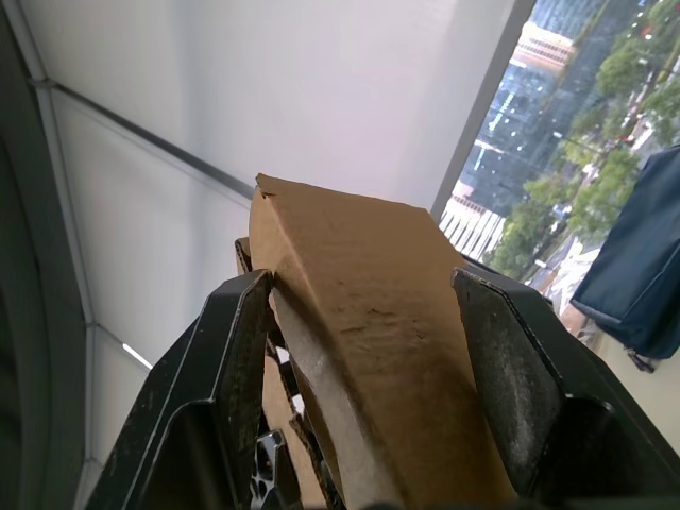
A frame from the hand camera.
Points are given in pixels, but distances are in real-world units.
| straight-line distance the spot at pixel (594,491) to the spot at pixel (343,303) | 5.6 centimetres |
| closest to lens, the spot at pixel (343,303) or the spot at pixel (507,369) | The spot at pixel (507,369) |
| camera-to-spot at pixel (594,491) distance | 6.2 centimetres |
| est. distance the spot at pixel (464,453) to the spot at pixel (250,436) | 4.1 centimetres |
